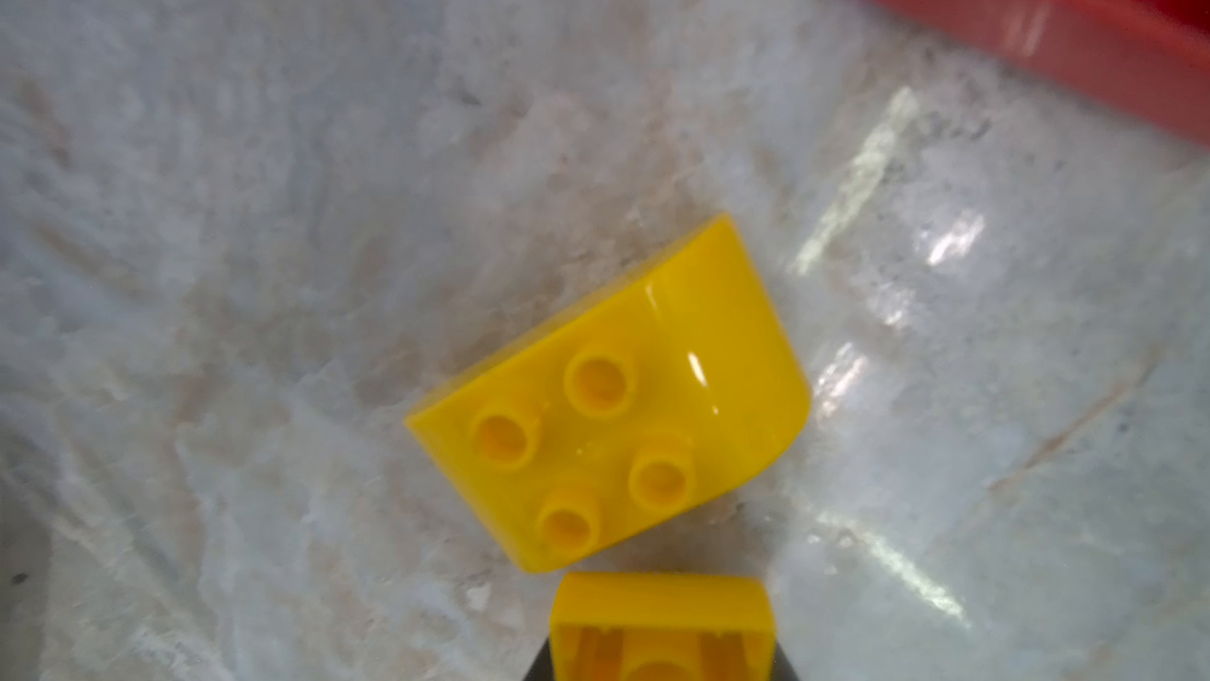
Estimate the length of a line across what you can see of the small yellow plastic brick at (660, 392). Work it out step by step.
Physical size ~ 5.4 cm
Endpoints: (473, 507), (778, 321)
Size in the image = sqrt((778 - 473)**2 + (507 - 321)**2) = 357 px
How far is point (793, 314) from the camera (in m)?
0.081
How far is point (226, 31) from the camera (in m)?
0.071
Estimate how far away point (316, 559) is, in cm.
10.7
